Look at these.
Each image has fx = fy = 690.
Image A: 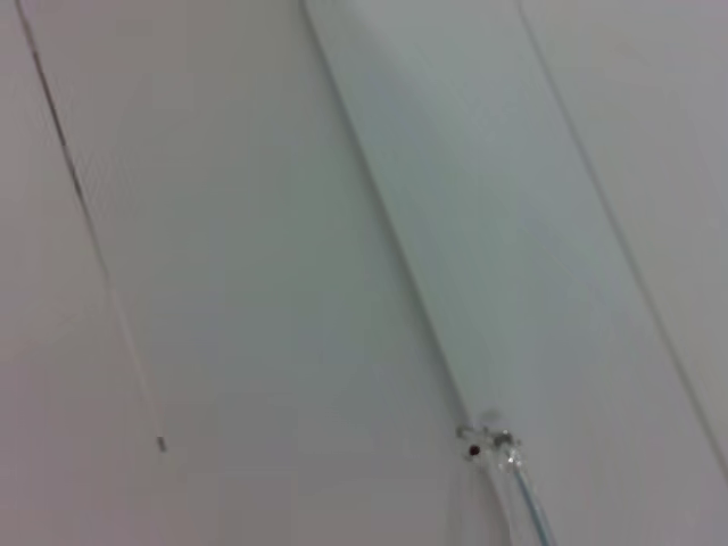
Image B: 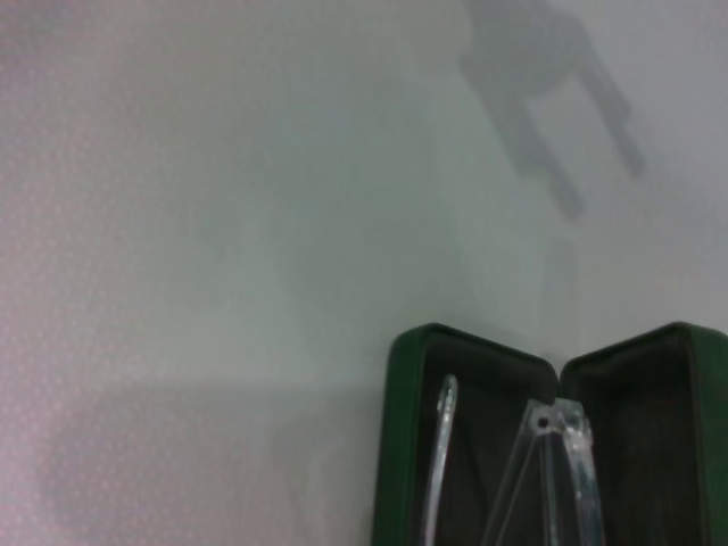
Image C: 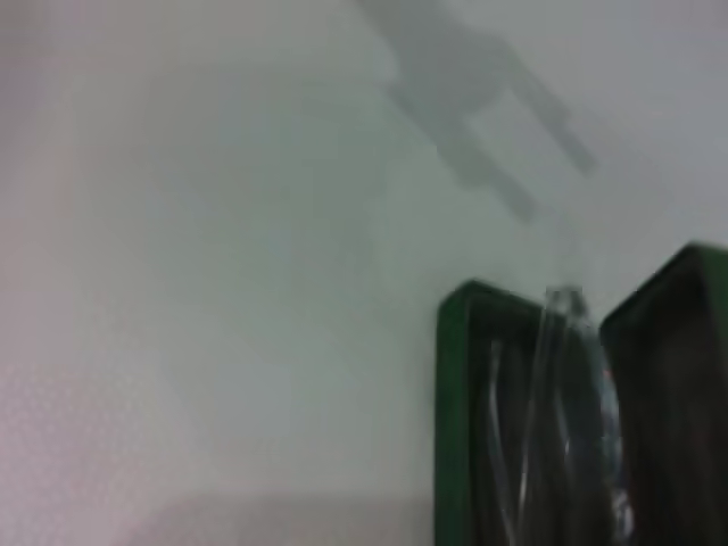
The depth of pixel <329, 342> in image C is 0.231 m.
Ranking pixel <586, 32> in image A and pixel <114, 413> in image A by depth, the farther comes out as pixel <114, 413> in image A.
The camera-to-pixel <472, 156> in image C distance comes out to 0.304 m.
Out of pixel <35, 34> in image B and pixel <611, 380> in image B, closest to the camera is pixel <35, 34> in image B.
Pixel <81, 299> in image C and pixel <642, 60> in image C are 0.351 m apart.
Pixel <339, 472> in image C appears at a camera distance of 0.219 m.
